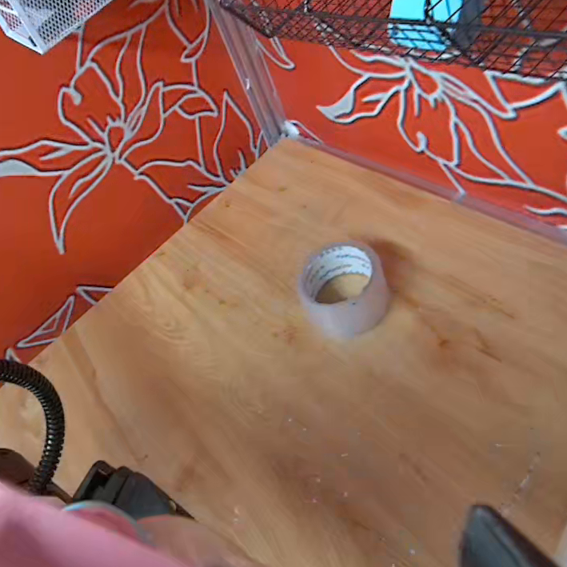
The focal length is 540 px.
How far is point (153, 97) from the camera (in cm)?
80.7
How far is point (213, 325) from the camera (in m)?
0.673
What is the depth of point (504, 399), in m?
0.465
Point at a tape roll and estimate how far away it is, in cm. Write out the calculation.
Location: (345, 313)
Edge pixels: (329, 246), (358, 334)
Size in the image = √((358 − 329)² + (334 − 246)²) = 93 px
Actual size ≈ 10.1 cm
Depth = focal length × actual size / size in the image = 540 × 10.1 / 93 = 58.6 cm
